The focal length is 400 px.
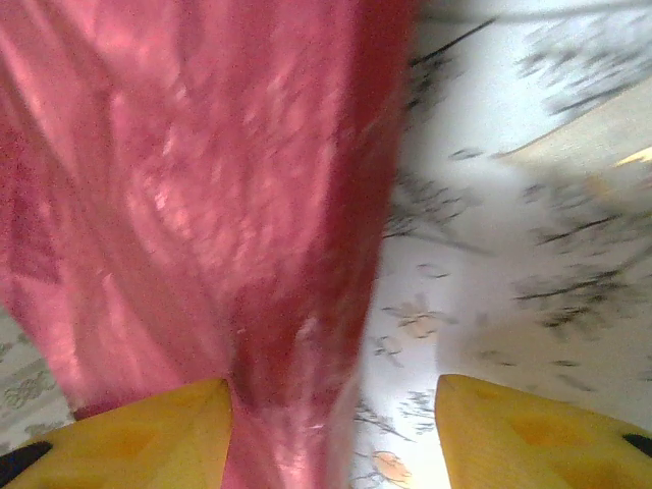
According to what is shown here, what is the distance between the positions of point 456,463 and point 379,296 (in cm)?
4.0

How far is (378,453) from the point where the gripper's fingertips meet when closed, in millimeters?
60

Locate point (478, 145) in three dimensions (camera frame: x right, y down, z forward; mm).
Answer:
(26, -17, 68)

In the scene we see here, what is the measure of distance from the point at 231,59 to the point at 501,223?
0.062m

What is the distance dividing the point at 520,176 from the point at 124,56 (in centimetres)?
9.3

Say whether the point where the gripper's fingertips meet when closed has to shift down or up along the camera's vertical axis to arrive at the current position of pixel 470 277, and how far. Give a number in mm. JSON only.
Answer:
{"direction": "up", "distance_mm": 29}

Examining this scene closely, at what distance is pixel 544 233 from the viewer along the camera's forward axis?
0.220 ft

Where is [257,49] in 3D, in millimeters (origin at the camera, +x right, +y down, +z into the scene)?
(-14, -38, 77)

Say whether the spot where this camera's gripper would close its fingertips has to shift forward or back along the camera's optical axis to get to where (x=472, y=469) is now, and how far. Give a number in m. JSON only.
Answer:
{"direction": "back", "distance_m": 0.020}

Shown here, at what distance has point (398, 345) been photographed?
0.105 meters

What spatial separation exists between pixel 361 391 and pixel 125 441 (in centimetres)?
7.3

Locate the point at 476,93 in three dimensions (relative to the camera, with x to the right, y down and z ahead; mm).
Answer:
(24, -25, 65)

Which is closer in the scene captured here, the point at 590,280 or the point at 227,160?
the point at 590,280

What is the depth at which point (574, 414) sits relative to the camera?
2.75 inches

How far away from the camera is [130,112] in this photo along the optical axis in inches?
4.13

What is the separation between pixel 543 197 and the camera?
2.54 inches

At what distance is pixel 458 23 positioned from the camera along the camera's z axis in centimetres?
6.1

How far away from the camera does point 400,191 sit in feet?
0.272

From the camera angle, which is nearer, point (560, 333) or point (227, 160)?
point (560, 333)

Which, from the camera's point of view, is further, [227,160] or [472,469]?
[227,160]

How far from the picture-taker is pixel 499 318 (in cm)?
8.0

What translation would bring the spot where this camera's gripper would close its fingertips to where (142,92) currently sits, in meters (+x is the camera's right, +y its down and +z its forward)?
(-0.048, -0.074, 0.006)

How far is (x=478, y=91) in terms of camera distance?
6.4 cm

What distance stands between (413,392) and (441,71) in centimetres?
8.2

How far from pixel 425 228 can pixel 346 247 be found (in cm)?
1.7
